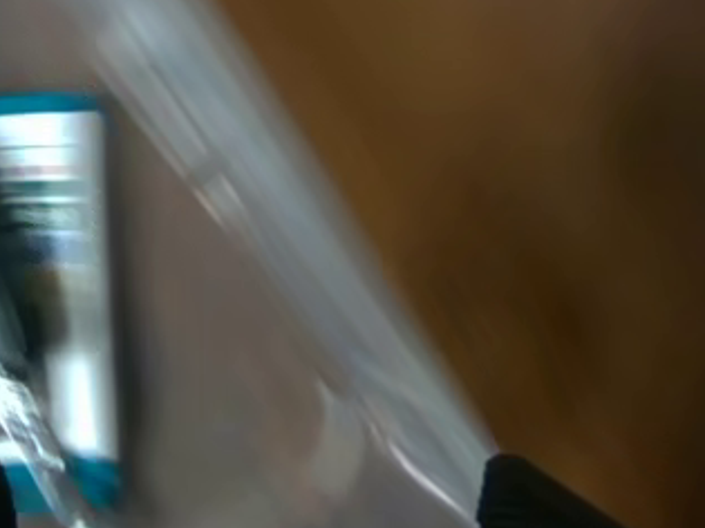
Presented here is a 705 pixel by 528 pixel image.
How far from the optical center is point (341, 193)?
288 mm

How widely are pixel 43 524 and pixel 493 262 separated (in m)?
0.205

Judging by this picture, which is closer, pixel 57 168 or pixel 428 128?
pixel 57 168

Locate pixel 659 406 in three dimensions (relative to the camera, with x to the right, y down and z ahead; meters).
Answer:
(0.125, 0.059, 0.327)

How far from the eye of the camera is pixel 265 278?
0.282 m

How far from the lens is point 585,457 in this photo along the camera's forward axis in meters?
0.320

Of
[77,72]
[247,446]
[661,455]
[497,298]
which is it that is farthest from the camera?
[661,455]

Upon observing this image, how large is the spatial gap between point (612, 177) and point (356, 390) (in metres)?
0.136

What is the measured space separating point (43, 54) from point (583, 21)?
0.214 metres

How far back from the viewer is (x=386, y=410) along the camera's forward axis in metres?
0.297

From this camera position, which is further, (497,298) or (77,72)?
(497,298)

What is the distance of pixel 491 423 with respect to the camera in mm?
309

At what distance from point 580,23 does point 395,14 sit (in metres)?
0.077

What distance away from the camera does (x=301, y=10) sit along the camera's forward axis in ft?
0.919

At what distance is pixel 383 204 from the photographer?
29.3cm

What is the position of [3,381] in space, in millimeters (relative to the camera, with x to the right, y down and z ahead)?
(-117, 40, 228)

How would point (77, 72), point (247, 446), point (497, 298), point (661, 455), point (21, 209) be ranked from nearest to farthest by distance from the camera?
1. point (21, 209)
2. point (77, 72)
3. point (247, 446)
4. point (497, 298)
5. point (661, 455)

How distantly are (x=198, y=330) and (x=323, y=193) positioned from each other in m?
0.072

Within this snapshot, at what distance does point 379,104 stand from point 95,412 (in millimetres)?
159

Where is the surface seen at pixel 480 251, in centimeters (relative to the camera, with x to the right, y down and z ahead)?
(4.9, -0.5, 30.3)

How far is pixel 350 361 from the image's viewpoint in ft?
0.960

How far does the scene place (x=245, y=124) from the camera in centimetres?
27.7
